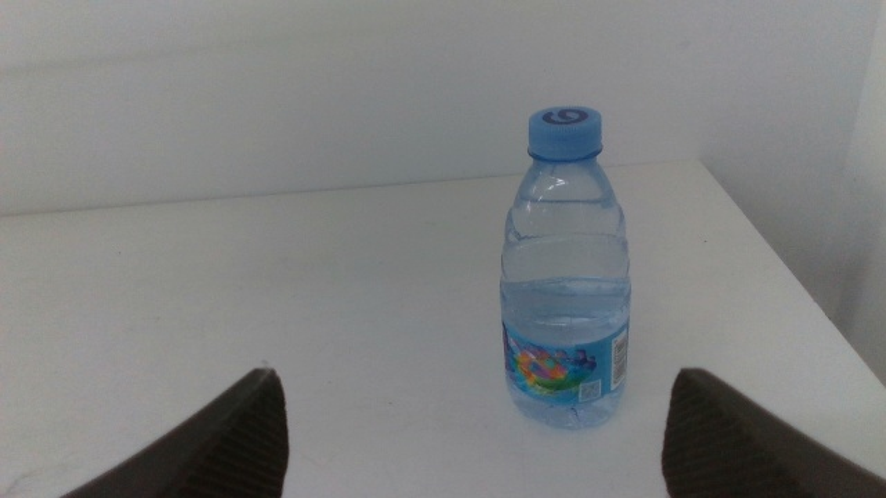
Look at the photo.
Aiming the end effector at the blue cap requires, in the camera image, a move up.
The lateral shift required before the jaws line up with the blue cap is 42 mm right.
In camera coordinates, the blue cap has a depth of 251 mm.
